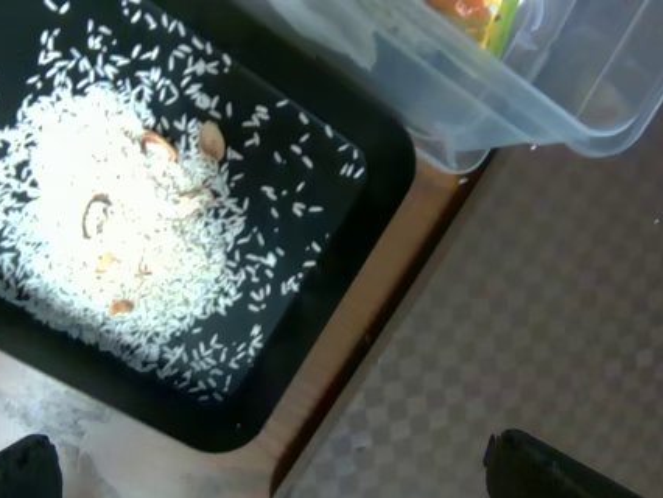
Lining my fingers up with the black tray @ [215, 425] takes a sideways move of 28 mm left.
The remaining forward travel before the fingers are even with the black tray is 136 mm.
